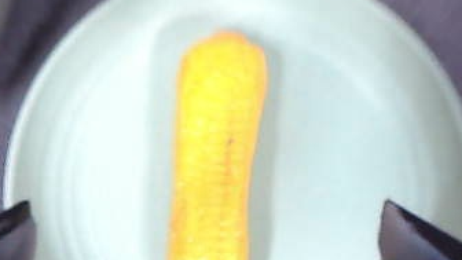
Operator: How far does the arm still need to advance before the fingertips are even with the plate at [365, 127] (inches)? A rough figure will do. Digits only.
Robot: 6
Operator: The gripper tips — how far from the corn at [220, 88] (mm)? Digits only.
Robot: 125
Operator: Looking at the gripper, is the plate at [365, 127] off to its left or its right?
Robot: right
